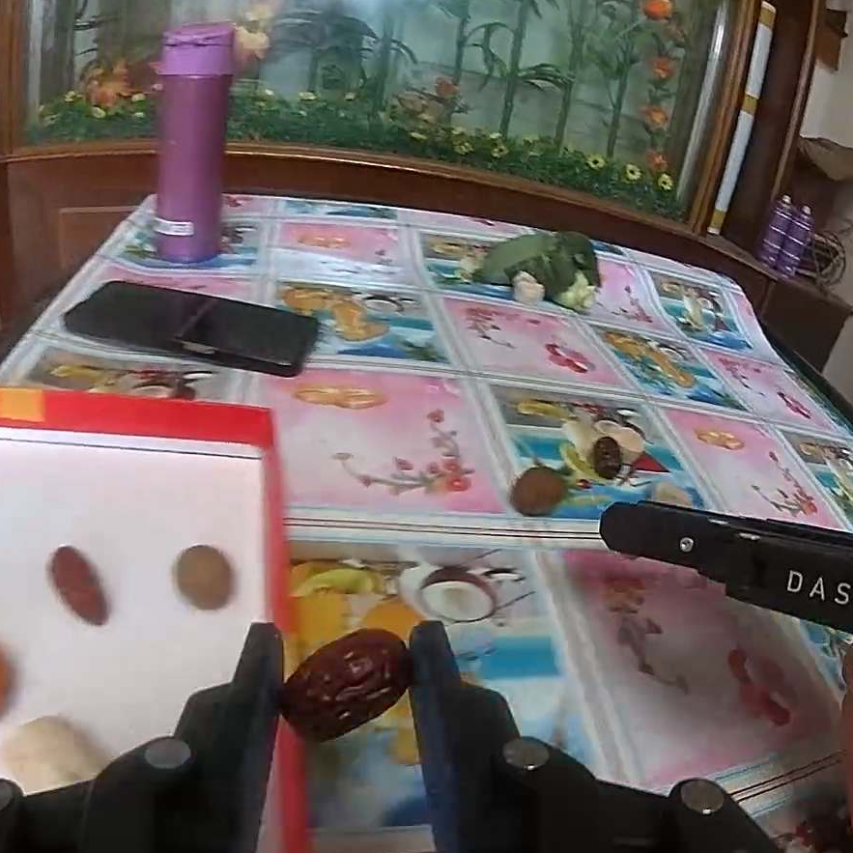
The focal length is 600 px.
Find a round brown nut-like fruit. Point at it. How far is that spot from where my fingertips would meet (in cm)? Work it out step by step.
Where the fingertips would meet: pixel (341, 642), depth ~ 13.1 cm
Round brown nut-like fruit: pixel (203, 576), depth ~ 20.7 cm
Ahead = object depth - fingertip depth = 20.7 - 13.1 = 7.6 cm
Right of the fingertips ~ -5.0 cm
Down from the fingertips ~ -0.3 cm
Distance = sqrt(ahead**2 + right**2 + down**2) = sqrt(7.6**2 + (-5.0)**2 + (-0.3)**2) = 9.1 cm
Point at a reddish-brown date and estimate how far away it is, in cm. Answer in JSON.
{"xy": [79, 585], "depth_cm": 19.4}
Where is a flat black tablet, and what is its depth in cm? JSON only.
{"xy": [193, 325], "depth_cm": 37.5}
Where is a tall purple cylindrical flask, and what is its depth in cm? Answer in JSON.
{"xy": [193, 146], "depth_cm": 43.7}
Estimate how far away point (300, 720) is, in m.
0.111
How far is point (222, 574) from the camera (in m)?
0.211
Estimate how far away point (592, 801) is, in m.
0.066
